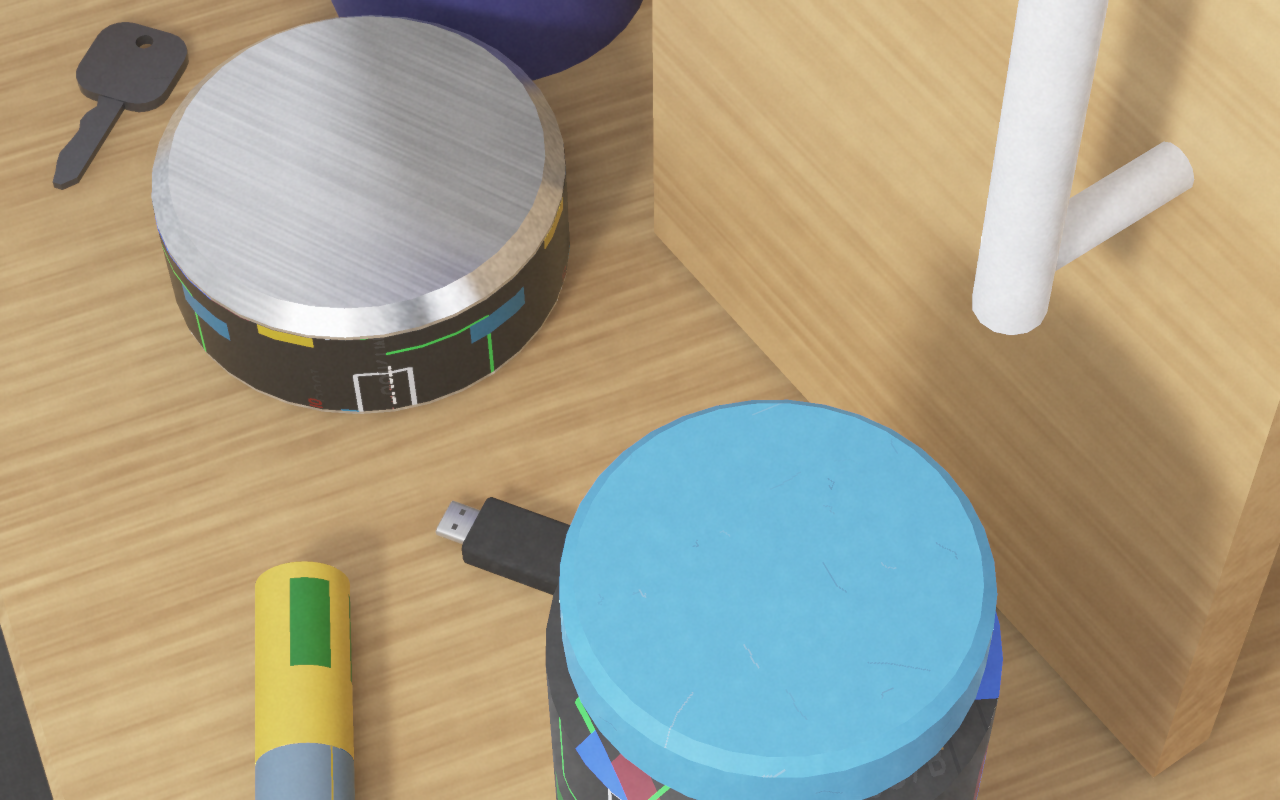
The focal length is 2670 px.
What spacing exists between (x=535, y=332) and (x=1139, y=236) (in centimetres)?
18.0

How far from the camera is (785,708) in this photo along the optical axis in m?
0.353

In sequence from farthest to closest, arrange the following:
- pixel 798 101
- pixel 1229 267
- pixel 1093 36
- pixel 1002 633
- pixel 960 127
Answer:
1. pixel 1002 633
2. pixel 798 101
3. pixel 960 127
4. pixel 1229 267
5. pixel 1093 36

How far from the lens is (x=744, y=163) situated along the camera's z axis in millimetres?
517

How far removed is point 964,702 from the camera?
1.182ft

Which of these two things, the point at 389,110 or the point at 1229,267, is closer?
the point at 1229,267

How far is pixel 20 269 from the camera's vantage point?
22.61 inches

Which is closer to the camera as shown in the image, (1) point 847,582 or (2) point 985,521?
(1) point 847,582

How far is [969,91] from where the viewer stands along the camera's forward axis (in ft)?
1.407

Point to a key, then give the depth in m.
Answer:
(119, 88), 0.599 m

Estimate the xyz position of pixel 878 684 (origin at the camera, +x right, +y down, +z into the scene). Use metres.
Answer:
(0.032, 0.038, 0.355)

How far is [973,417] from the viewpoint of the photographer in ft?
1.601

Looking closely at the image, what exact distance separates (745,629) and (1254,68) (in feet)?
0.335

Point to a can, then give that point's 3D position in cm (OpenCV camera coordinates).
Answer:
(363,213), at (-5.6, -3.8, 53.7)

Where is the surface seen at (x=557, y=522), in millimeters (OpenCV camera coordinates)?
(-16, 24, 529)

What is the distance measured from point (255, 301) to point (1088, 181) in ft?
0.610

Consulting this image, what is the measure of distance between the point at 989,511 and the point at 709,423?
13.7 centimetres

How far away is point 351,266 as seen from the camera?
0.530m

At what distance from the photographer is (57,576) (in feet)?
1.742
